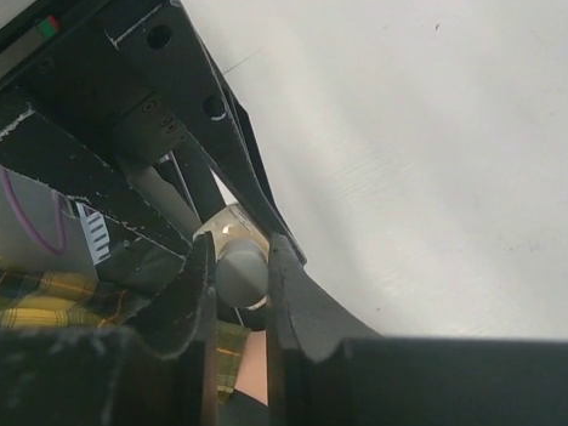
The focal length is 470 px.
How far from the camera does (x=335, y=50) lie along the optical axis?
498 mm

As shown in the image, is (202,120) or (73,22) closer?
(73,22)

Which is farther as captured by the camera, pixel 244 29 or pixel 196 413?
pixel 244 29

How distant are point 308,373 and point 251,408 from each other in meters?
0.432

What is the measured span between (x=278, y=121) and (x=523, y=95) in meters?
0.232

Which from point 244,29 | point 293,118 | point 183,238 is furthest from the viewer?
point 244,29

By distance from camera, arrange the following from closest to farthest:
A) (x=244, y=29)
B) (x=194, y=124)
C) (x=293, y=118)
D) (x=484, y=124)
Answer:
(x=194, y=124)
(x=484, y=124)
(x=293, y=118)
(x=244, y=29)

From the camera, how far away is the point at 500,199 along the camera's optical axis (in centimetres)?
42.8

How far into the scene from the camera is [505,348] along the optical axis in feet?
0.117

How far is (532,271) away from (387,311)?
123 millimetres

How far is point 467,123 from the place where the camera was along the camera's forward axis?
44.8 cm

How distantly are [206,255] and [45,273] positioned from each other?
0.439 metres

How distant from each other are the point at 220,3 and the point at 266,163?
0.707ft

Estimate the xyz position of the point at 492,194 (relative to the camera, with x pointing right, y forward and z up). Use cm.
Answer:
(18.3, 43.1, 1.7)

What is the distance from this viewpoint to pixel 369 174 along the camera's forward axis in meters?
0.463

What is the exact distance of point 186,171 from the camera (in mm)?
516

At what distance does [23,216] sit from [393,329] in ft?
1.438

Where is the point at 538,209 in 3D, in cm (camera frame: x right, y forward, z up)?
(21.7, 42.0, 0.4)

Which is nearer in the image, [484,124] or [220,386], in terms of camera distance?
[220,386]

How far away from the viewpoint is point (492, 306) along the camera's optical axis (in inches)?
16.30

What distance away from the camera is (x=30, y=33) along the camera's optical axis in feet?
0.408

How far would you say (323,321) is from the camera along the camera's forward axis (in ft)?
0.273

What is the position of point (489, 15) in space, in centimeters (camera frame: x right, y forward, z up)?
(20.0, 46.3, 19.3)
